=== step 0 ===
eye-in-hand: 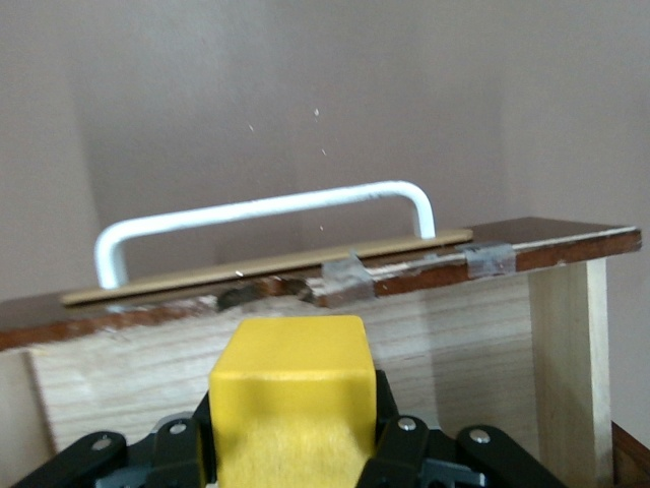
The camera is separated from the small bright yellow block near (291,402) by 4.6 inches.
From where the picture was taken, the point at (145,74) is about 12.1 inches away.
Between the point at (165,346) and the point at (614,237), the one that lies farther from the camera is the point at (165,346).
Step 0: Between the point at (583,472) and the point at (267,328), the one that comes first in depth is the point at (267,328).
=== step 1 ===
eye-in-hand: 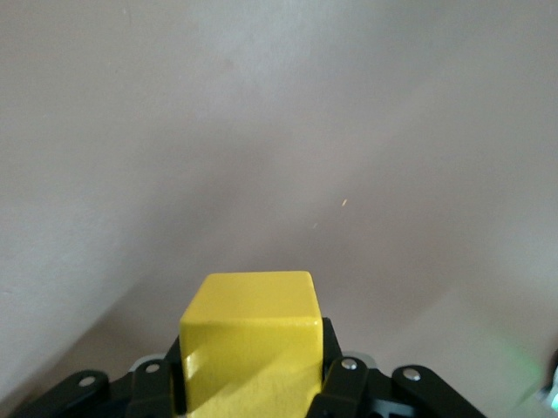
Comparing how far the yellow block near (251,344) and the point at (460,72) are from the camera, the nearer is the yellow block near (251,344).
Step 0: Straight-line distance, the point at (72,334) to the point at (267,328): 3.1 inches.
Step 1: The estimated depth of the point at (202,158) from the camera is 14.3 inches.
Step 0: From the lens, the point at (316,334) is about 5.6 inches away.
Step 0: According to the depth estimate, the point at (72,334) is 6.0 inches from the camera.
